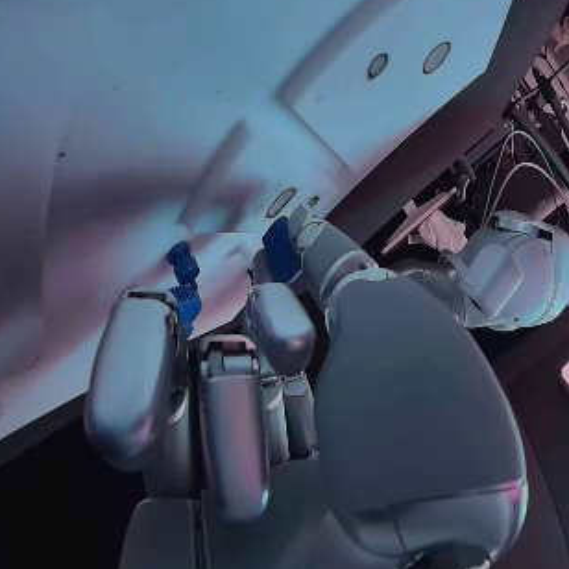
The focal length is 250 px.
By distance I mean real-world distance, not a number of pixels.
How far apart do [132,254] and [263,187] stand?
72 millimetres

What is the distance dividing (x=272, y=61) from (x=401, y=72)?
77mm

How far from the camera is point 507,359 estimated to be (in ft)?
6.45

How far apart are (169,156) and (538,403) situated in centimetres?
257.3

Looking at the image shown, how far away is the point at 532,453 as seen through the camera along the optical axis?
3.377 ft

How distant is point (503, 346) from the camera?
2062mm

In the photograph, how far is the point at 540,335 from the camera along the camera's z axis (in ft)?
5.70

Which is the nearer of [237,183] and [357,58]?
[357,58]

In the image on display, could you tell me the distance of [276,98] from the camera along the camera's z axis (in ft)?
0.32

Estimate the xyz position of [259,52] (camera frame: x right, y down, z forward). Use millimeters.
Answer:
(-11, -64, 75)

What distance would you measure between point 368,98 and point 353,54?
0.118 ft

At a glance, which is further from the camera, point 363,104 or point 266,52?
point 363,104

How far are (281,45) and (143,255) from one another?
0.10 metres

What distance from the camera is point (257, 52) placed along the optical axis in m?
0.07

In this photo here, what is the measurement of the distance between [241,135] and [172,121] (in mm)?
31

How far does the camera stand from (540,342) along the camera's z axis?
5.506 ft

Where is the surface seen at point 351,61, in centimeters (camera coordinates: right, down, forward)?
(2.5, -7.6, 8.9)

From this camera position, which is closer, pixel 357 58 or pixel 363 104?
pixel 357 58

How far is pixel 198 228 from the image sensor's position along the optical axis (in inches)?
4.80

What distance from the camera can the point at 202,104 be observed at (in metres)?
0.08

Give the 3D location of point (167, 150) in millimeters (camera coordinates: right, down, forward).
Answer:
(-43, -39, 83)
